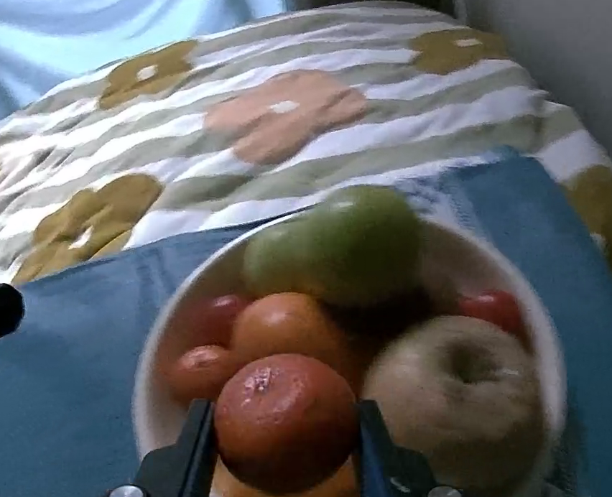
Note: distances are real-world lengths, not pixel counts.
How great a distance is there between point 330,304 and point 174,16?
144.4 centimetres

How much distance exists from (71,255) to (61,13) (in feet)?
3.537

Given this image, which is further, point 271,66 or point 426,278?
point 271,66

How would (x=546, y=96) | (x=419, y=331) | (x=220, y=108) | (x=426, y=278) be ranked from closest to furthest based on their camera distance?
(x=419, y=331), (x=426, y=278), (x=546, y=96), (x=220, y=108)

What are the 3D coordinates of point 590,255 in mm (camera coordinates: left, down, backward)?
(-176, -1, -231)

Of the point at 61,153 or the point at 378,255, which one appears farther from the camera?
the point at 61,153

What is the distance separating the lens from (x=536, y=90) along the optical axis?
64.4 centimetres

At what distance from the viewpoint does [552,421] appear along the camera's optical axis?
0.149 meters

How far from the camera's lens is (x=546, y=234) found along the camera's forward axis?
0.249 m

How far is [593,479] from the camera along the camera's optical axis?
15.3cm

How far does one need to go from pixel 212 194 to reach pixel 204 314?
44.7cm

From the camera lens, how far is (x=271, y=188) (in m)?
0.642

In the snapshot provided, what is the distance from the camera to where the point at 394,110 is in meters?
0.710

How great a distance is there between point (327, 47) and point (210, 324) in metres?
0.837

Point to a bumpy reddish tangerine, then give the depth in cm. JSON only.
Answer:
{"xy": [285, 422], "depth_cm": 9.3}

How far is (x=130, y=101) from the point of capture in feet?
3.050

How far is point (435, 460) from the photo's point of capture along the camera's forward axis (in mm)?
129

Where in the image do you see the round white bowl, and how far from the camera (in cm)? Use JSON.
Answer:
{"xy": [542, 314], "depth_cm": 18.5}

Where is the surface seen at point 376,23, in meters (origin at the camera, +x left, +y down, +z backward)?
(-0.177, -0.555, -0.969)
